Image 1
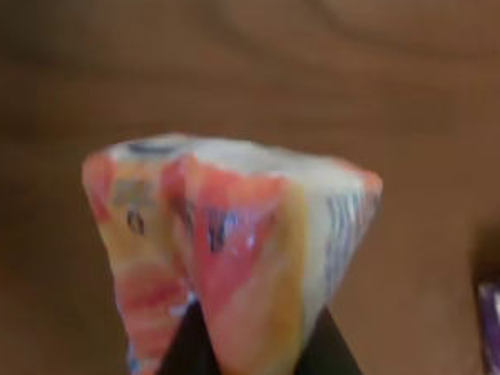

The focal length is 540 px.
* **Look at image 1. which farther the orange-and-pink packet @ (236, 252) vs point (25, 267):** point (25, 267)
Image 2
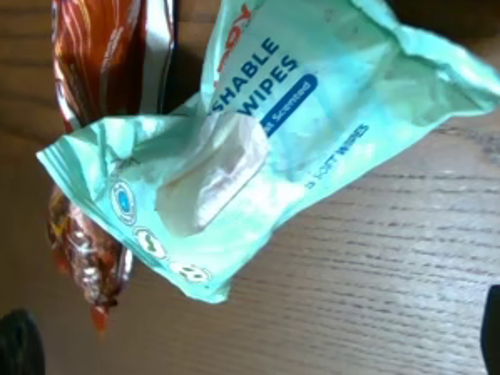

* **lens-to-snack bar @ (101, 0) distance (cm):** 15.1
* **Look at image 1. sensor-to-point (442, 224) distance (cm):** 35.2
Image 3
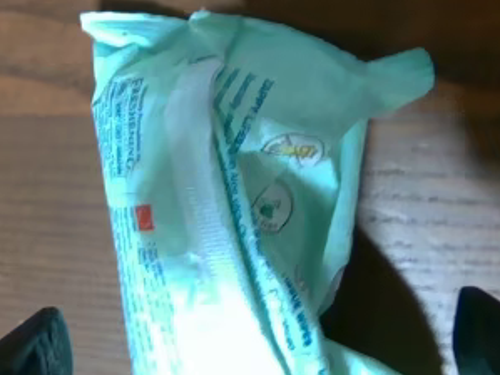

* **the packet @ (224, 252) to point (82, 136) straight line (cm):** 6.9
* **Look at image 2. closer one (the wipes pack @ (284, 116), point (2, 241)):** wipes pack @ (284, 116)
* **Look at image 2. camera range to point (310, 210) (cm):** 18.3
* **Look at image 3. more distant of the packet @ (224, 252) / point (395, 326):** point (395, 326)
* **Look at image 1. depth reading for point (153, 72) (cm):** 22.5
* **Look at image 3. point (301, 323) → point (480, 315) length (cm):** 3.2
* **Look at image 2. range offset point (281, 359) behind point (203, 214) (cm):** 6.4
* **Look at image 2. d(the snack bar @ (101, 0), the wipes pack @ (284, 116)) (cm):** 6.6
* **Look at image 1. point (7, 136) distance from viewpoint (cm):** 18.6
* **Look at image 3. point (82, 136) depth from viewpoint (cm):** 14.9
